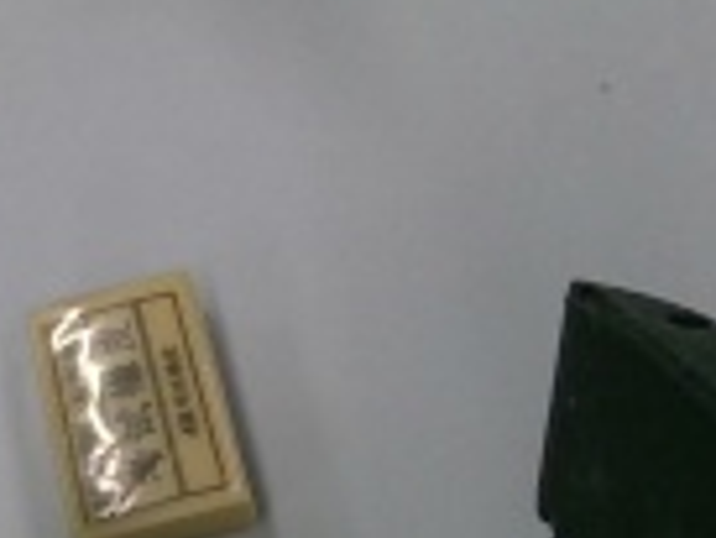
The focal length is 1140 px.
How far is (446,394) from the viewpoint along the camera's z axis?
0.16 metres

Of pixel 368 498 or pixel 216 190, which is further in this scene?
pixel 216 190

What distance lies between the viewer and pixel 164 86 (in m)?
0.18

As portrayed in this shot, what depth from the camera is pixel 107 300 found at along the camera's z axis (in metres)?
0.15

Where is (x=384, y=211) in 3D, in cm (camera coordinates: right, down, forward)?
(0.3, -0.8, 16.9)

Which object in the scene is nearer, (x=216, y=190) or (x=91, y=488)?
(x=91, y=488)

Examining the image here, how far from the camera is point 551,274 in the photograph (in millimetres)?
166

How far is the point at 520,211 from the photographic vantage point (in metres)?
0.17

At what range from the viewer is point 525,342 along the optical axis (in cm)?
16.1

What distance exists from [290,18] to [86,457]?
83mm

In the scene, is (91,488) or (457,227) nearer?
(91,488)

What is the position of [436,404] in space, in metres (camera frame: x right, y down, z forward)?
(0.010, 0.018, 0.156)

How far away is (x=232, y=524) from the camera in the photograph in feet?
0.47

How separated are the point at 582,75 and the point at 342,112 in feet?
0.12

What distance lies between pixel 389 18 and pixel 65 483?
0.09 m

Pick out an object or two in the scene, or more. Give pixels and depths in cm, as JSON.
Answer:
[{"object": "eraser", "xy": [143, 415], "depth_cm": 13.9}]

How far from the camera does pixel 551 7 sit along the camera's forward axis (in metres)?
0.19

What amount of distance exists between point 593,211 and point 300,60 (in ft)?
0.16
